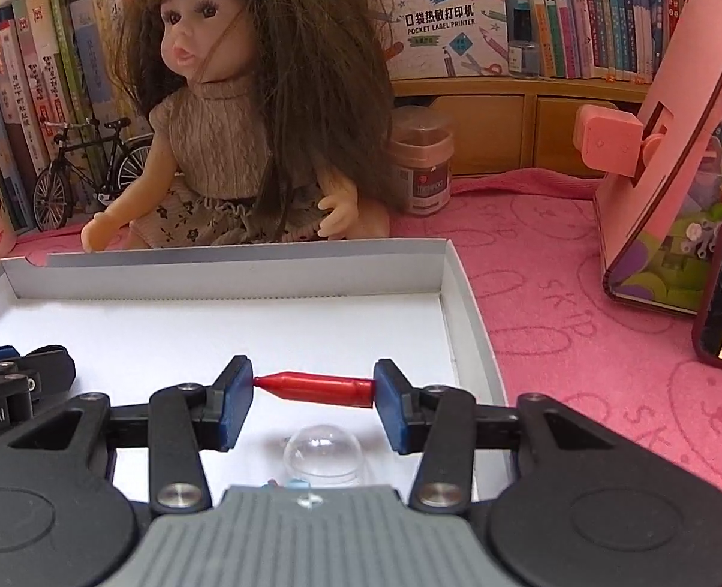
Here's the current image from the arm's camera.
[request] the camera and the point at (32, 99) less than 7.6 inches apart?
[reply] No
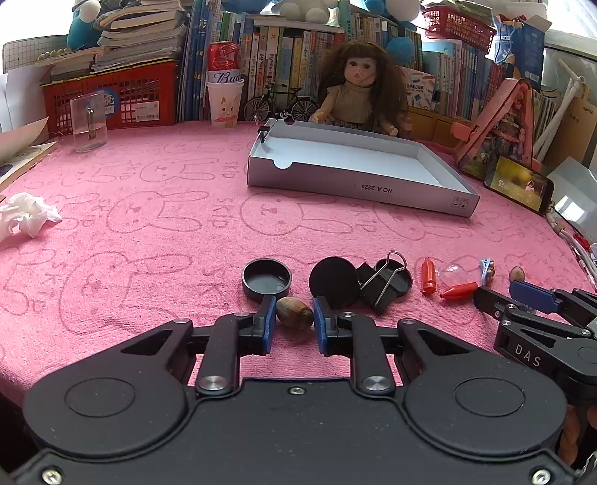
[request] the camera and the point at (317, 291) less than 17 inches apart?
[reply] Yes
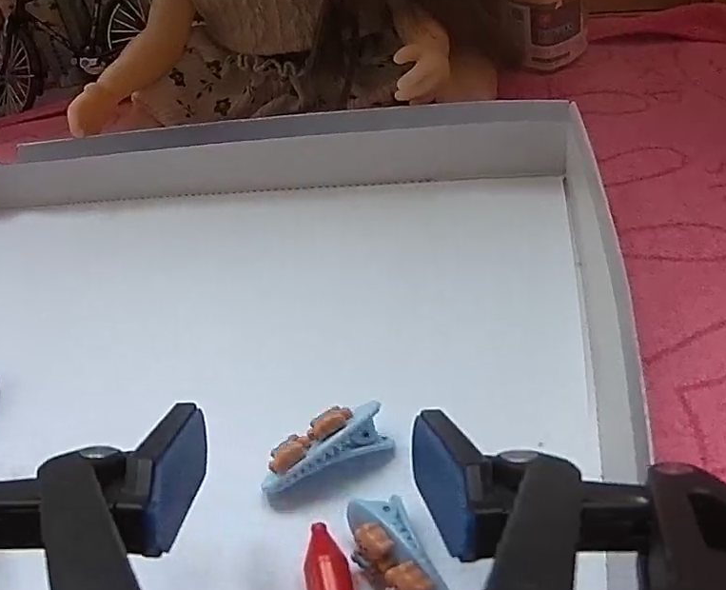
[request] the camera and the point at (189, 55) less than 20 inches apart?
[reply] Yes
